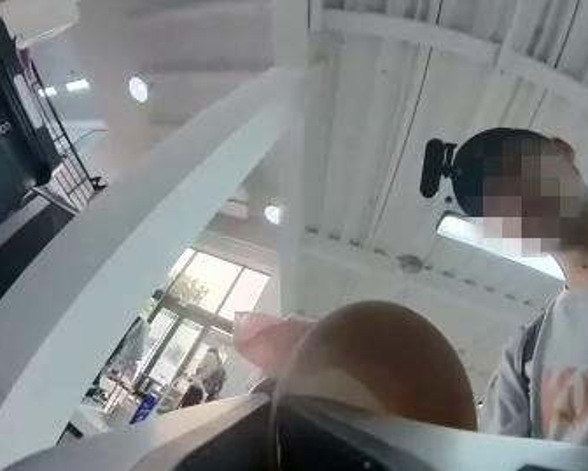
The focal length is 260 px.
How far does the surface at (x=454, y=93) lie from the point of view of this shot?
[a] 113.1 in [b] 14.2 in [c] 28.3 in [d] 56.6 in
[d] 56.6 in
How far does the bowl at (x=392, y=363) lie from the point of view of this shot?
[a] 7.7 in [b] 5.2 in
[b] 5.2 in
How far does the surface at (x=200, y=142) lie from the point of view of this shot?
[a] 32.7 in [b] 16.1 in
[a] 32.7 in
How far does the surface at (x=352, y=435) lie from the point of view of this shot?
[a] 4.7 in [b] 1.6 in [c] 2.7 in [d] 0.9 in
[c] 2.7 in
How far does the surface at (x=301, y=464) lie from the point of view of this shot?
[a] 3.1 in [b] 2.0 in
[a] 3.1 in
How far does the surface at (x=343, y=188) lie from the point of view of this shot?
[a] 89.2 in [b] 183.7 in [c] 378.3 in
[a] 89.2 in
